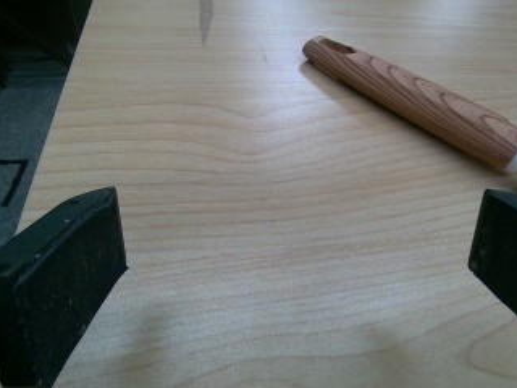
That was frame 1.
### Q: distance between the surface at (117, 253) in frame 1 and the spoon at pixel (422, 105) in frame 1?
About 145 millimetres apart.

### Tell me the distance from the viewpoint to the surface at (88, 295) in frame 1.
It's 76 millimetres away.

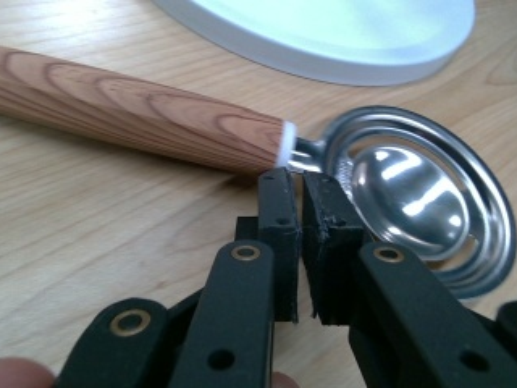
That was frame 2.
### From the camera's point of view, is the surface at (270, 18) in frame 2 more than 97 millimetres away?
yes

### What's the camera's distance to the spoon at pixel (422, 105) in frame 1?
162 millimetres or so.

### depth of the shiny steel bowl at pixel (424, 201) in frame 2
The shiny steel bowl at pixel (424, 201) in frame 2 sits about 114 millimetres away.

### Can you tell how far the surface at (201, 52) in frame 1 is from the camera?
Roughly 203 millimetres from the viewpoint.

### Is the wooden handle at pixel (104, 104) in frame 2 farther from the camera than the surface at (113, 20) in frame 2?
no

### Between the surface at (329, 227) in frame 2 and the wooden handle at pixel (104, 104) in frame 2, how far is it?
About 71 millimetres apart.

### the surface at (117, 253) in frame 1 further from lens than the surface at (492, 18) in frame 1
no

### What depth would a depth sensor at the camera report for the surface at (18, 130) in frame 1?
Its depth is about 1121 millimetres.

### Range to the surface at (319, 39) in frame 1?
Depth: 195 millimetres.

